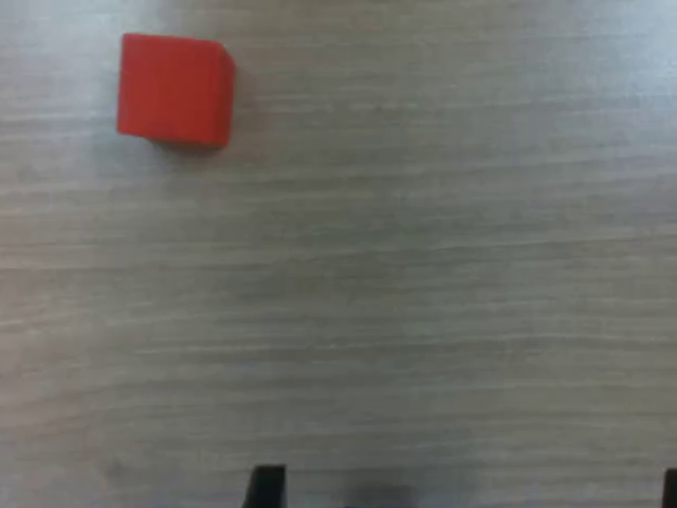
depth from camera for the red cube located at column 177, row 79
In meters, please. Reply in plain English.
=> It's about 0.168 m away.
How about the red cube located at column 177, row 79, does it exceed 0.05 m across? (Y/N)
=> N
